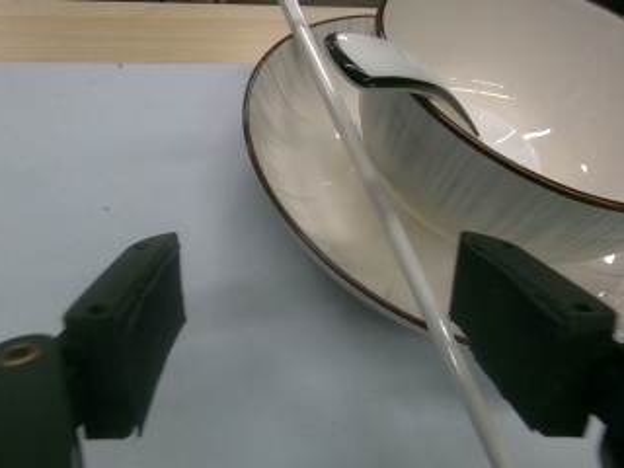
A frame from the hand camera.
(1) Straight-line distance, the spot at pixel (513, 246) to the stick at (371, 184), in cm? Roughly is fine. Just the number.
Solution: 6
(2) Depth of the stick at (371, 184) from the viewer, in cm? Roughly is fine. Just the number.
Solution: 14
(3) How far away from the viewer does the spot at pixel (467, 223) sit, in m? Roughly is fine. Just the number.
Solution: 0.13
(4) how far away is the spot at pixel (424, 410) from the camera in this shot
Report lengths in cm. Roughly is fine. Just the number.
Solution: 14
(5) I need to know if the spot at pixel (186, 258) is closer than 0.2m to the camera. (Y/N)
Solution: Y
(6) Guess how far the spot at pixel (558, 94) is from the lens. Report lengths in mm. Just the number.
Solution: 175
